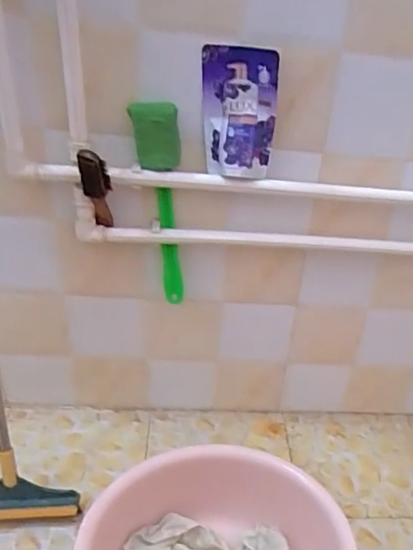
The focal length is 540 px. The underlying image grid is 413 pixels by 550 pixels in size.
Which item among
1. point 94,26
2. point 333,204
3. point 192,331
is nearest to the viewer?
point 94,26

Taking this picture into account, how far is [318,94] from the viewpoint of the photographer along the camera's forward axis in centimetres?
88.7

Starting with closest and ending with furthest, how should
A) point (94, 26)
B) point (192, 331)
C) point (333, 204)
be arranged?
point (94, 26) < point (333, 204) < point (192, 331)

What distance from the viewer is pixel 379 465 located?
1054 millimetres

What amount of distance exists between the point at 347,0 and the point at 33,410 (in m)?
0.997

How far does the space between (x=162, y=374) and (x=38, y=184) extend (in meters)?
0.452

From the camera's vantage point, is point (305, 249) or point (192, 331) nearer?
point (305, 249)

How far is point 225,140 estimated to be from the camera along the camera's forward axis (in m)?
0.888

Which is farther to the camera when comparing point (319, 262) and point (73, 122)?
point (319, 262)

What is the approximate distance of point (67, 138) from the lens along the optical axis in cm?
87.0

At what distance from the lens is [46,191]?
0.895 m

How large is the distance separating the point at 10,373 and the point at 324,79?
794 mm

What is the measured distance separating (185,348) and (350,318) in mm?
343

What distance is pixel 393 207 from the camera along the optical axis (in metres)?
0.933

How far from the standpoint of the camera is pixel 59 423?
1.119 m

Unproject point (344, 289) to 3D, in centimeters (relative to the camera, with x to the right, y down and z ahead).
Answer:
(26.7, 3.1, 102.6)

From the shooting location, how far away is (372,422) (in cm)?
117.4

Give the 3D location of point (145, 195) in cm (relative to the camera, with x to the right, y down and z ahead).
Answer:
(-9.4, -12.1, 91.4)

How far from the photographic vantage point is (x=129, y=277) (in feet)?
3.257

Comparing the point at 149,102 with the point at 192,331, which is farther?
the point at 192,331

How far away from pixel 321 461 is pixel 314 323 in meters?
0.290

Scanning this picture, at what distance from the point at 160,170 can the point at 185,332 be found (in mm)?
329

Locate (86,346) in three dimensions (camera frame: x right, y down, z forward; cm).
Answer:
(-23.6, 14.8, 109.5)
